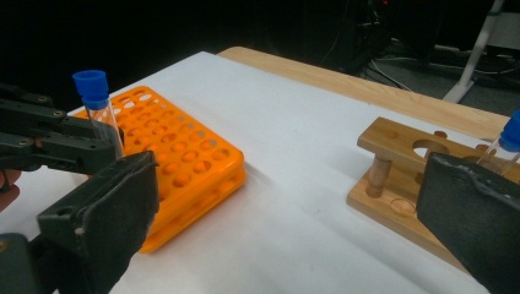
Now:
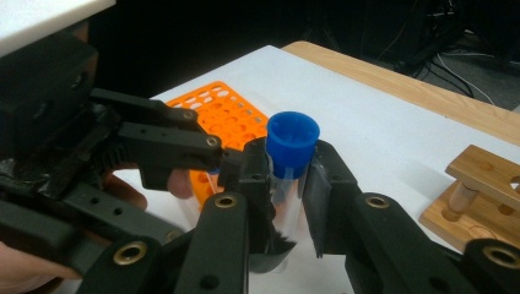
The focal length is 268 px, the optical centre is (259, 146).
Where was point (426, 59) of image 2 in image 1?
[362, 65]
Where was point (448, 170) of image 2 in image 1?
[359, 143]
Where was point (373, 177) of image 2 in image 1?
[303, 165]
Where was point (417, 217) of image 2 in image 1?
[344, 199]
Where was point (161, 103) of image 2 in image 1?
moved
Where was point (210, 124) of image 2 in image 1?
[129, 128]
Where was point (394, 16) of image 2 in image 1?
[328, 26]
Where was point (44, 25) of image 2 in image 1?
out of view
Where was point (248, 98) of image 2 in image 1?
[178, 103]
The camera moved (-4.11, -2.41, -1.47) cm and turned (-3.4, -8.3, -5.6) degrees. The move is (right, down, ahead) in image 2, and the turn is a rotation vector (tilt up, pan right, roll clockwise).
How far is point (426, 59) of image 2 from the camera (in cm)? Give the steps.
Same point in image 1: (362, 65)
Lens distortion: small
With the camera's turn undone = (362, 65) rotated by (3.4, 8.3, 5.6) degrees = (421, 54)
Parallax in x = 421 - 426 = -5 px, too small to triangulate
Depth ≈ 159.0 cm
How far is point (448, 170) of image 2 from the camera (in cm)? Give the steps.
Same point in image 1: (359, 143)
Lens distortion: small
With the camera's turn undone = (359, 143) rotated by (3.4, 8.3, 5.6) degrees = (407, 139)
Parallax in x = 407 - 448 = -41 px
Pixels from centre = 407 - 259 = 148 px
Depth = (focal length * move right - pixels from centre * move ahead) / parallax = (268 * (-4.11) - 148 * (-1.47)) / (-41) = (-1101.48 - (-217.56)) / (-41) = -883.92 / (-41) = 21.6 cm
